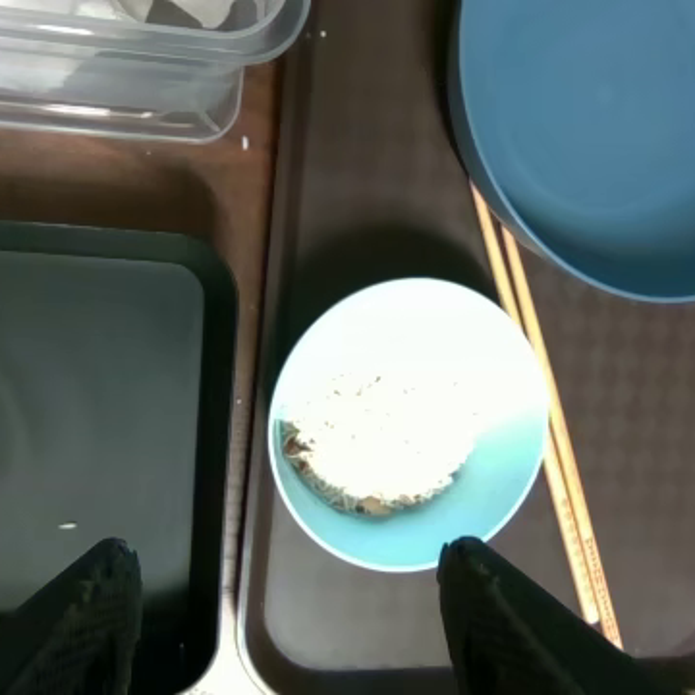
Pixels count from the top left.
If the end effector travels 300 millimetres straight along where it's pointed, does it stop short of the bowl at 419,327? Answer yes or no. No
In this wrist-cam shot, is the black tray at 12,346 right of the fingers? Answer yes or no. No
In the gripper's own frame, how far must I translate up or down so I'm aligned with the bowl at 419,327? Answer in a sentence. For the arm to point straight at the bowl at 419,327, its up/down shift in the gripper's frame is 41 millimetres down.
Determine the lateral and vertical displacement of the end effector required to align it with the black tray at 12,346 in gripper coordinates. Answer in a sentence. It's 114 millimetres to the left and 43 millimetres down.
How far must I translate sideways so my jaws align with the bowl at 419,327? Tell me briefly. 60 millimetres to the right, more or less.
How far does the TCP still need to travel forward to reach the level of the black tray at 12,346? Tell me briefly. Still 166 millimetres.
